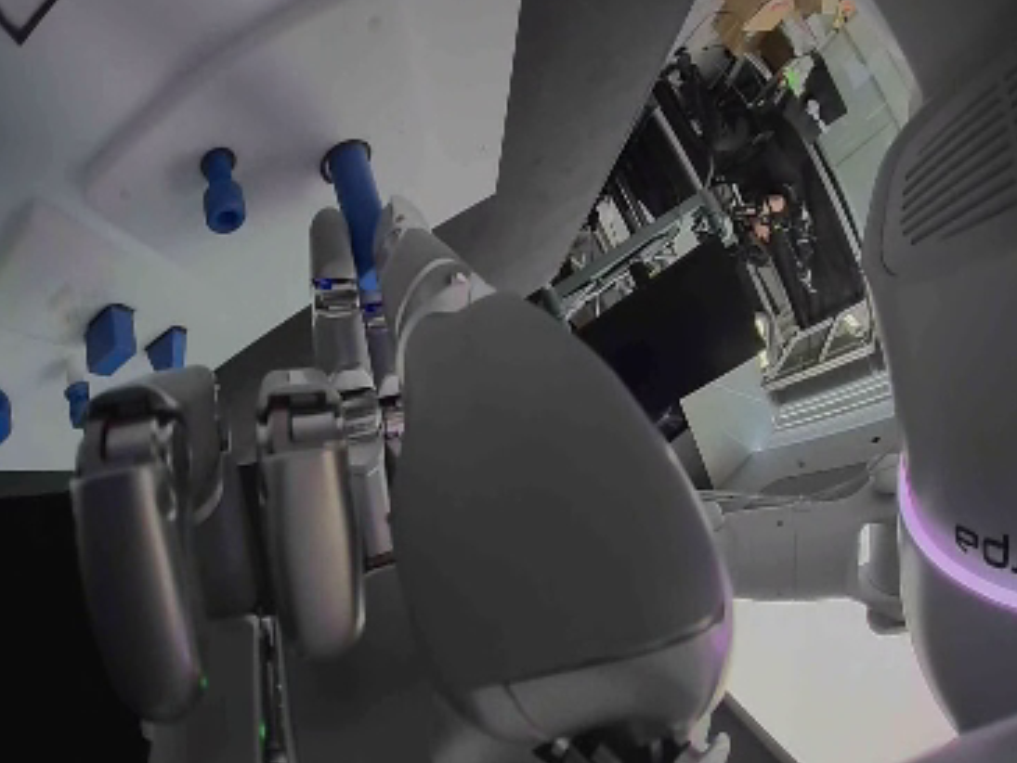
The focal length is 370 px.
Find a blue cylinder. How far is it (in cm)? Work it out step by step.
Pixel: (224, 201)
Endpoints: (220, 148), (226, 231)
Size in the image = √((226 - 220)² + (231 - 148)²) = 83 px
Real size ≈ 2.3 cm
Distance from the camera = focal length × real size / size in the image = 370 × 2.3 / 83 = 10.3 cm
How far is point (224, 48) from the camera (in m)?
0.08
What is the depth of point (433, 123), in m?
0.16
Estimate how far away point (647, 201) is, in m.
1.29
